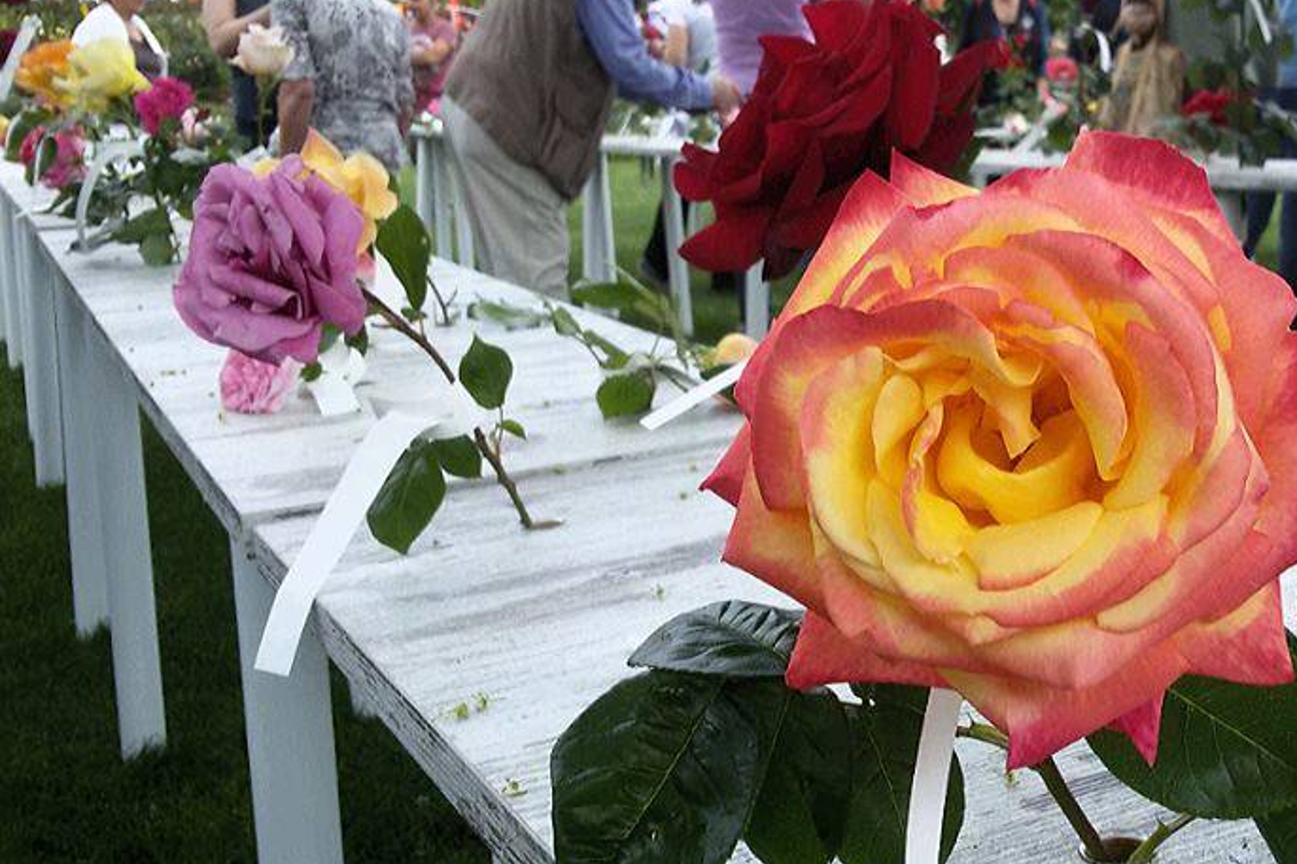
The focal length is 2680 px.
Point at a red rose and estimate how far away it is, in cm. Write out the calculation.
Position in the image: (827, 129)
Endpoints: (683, 246), (1001, 46)
Apparent size = √((1001 - 683)² + (246 - 46)²) = 376 px
Real size ≈ 9.9 cm
Depth = focal length · real size / apparent size = 2680 · 9.9 / 376 = 70.6 cm
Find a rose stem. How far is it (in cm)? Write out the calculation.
Position in the image: (454, 380)
Endpoints: (369, 295), (537, 526)
Apparent size = √((537 - 369)² + (526 - 295)²) = 286 px
Real size ≈ 11.5 cm
Depth = focal length · real size / apparent size = 2680 · 11.5 / 286 = 107.8 cm
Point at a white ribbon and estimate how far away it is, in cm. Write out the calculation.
Position in the image: (350, 513)
Endpoints: (252, 664), (445, 384)
Apparent size = √((445 - 252)² + (664 - 384)²) = 340 px
Real size ≈ 11.1 cm
Depth = focal length · real size / apparent size = 2680 · 11.1 / 340 = 87.5 cm
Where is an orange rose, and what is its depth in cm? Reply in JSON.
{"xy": [1035, 445], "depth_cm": 52.7}
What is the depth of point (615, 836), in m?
0.593
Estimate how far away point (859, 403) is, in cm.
51.8
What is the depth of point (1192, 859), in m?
0.679
